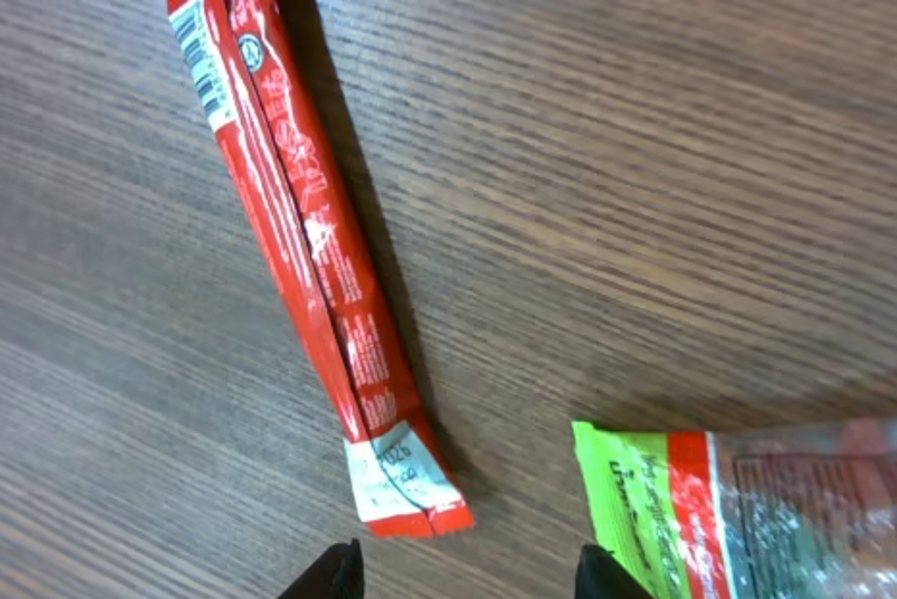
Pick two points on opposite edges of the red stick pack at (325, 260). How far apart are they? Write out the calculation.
Actual size ≈ 2.4 cm
Endpoints: (277, 279), (365, 246)
Size in the image = sqrt((365 - 277)^2 + (279 - 246)^2) = 94 px
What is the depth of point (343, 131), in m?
0.15
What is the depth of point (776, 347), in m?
0.14
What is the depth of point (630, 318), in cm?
14.6
